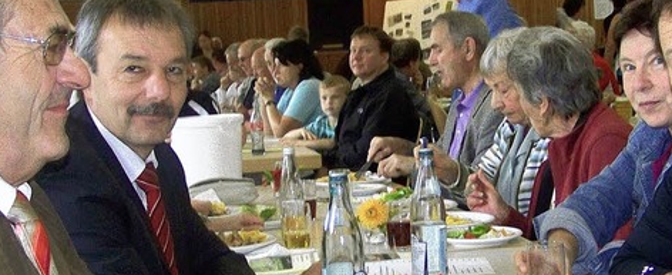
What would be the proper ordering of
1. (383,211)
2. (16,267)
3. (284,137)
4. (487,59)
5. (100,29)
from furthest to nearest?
(284,137), (487,59), (383,211), (100,29), (16,267)

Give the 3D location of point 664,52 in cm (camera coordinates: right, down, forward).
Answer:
(66, -17, 214)

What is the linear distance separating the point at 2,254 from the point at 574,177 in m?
2.19

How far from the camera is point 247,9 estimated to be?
1630cm

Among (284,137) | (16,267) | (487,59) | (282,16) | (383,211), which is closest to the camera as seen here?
(16,267)

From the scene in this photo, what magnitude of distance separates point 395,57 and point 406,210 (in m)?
5.04

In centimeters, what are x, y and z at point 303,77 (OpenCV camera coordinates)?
(-23, -43, 770)

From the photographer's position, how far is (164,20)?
2.45 meters

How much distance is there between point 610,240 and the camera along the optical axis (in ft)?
9.14

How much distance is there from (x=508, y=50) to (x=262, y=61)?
516cm

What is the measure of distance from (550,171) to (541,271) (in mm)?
1238

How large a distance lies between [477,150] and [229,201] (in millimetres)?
1003

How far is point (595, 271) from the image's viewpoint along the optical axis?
2499mm

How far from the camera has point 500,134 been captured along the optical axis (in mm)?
3907

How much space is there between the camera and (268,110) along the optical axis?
7.71 meters

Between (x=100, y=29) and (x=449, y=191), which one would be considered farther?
(x=449, y=191)

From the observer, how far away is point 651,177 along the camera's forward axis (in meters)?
2.68

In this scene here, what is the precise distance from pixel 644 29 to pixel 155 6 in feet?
3.86

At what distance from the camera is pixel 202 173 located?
4.15 meters

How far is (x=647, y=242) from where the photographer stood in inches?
91.5

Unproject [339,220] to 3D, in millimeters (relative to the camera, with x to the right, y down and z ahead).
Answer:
(7, 169, 2181)

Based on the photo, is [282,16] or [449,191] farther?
[282,16]

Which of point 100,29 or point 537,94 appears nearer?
point 100,29
